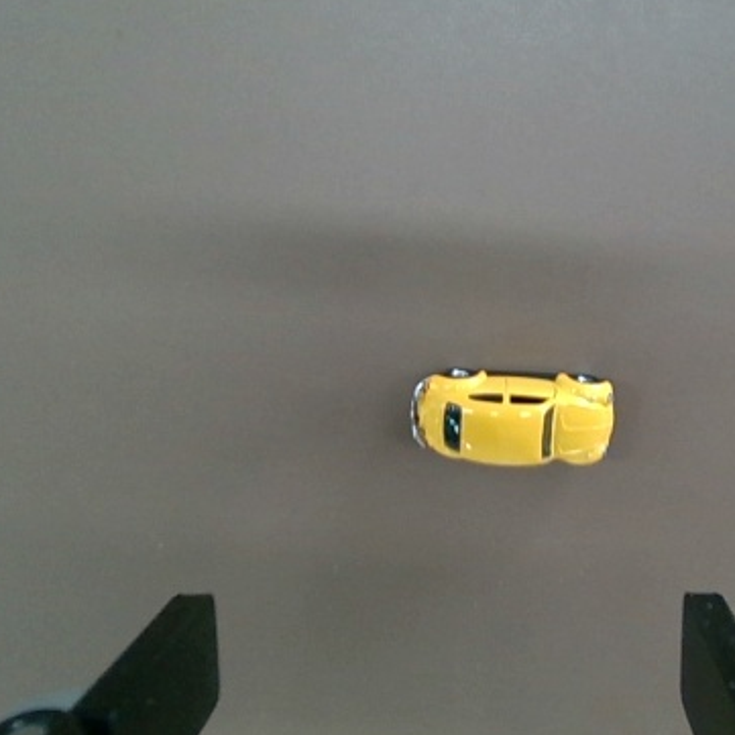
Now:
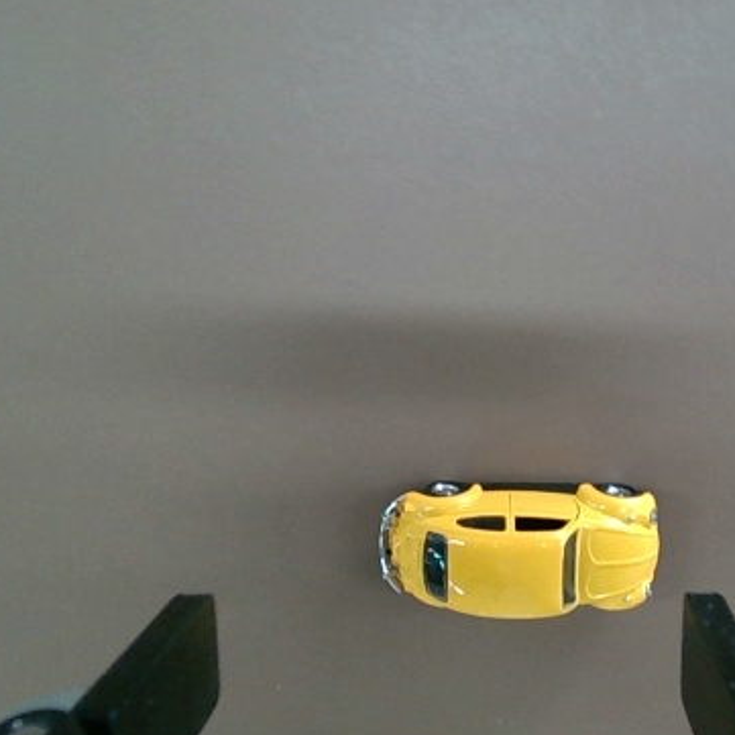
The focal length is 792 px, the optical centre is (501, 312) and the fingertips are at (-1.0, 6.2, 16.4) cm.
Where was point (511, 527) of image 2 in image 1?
[507, 402]
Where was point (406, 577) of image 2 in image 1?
[429, 435]
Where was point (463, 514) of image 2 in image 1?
[472, 391]
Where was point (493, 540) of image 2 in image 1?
[494, 410]
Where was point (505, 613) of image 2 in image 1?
[501, 461]
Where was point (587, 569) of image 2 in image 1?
[560, 433]
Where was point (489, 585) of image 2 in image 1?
[490, 442]
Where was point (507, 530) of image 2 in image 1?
[504, 403]
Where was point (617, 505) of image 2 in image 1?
[584, 389]
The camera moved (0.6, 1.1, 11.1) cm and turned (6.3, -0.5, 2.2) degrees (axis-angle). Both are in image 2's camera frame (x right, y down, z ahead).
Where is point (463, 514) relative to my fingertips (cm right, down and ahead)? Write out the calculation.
Same point in image 1: (472, 391)
Lens distortion: small
With the camera's turn undone = (472, 391) rotated by (-6.3, 0.5, -2.2) degrees = (483, 481)
Parallax in y = 481 − 514 = -33 px
Pixels from centre = 481 − 312 = 169 px
Depth = (focal length × move down − pixels from centre × move ahead) ÷ parallax = (792 × 1.1 − 169 × 11.1) ÷ (-33) = (871.2 − 1875.9) ÷ (-33) = -1004.7 ÷ (-33) = 30.4 cm
Right of the camera = (x − centre x) × depth ÷ focal length = (463 − 501) × 30.4 ÷ 792 = -1.5 cm
Down from the camera = (y − centre y) × depth ÷ focal length = (514 − 312) × 30.4 ÷ 792 = 7.8 cm
From the fingertips = (right, down, depth) − fingertips = (-1.5, 7.8, 30.4) − (-1.0, 6.2, 16.4) = (-0.5, 1.6, 14.0) cm
Between the fingers? no
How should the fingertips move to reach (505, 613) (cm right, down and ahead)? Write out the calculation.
Same point in image 1: (501, 461)
Lens distortion: small
With the camera's turn undone = (501, 461) rotated by (-6.3, 0.5, -2.2) degrees = (516, 553)
Parallax in y = 553 − 613 = -60 px
Pixels from centre = 553 − 312 = 241 px
Depth = (focal length × move down − pixels from centre × move ahead) ÷ parallax = (792 × 1.1 − 241 × 11.1) ÷ (-60) = (871.2 − 2675.1) ÷ (-60) = -1803.9 ÷ (-60) = 30.1 cm
Right of the camera = (x − centre x) × depth ÷ focal length = (505 − 501) × 30.1 ÷ 792 = 0.2 cm
Down from the camera = (y − centre y) × depth ÷ focal length = (613 − 312) × 30.1 ÷ 792 = 11.4 cm
From the fingertips = (right, down, depth) − fingertips = (0.2, 11.4, 30.1) − (-1.0, 6.2, 16.4) = (1.2, 5.2, 13.7) cm
Between the fingers? no
